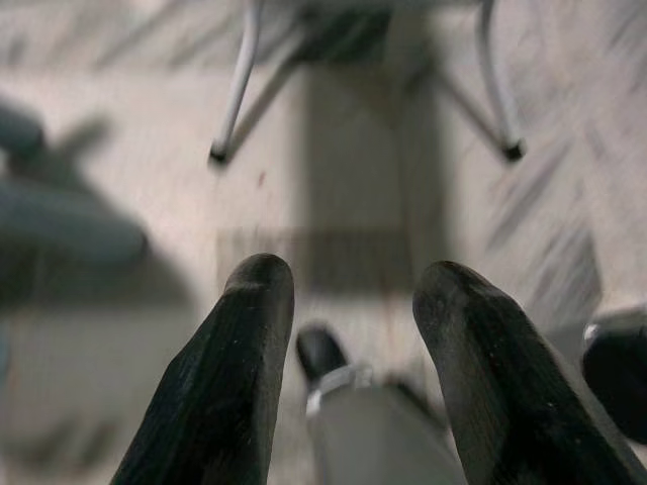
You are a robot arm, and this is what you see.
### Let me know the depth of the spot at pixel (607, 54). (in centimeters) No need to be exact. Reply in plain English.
77 cm, roughly.

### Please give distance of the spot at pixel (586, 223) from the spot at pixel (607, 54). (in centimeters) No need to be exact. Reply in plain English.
Best guess: 34 cm.

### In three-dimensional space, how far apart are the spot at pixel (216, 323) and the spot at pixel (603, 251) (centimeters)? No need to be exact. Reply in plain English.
That's roughly 80 cm.

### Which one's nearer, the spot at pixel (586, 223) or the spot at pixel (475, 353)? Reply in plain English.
The spot at pixel (475, 353) is nearer.

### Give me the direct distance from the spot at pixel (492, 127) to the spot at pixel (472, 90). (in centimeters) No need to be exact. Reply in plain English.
It comes to 8 cm.

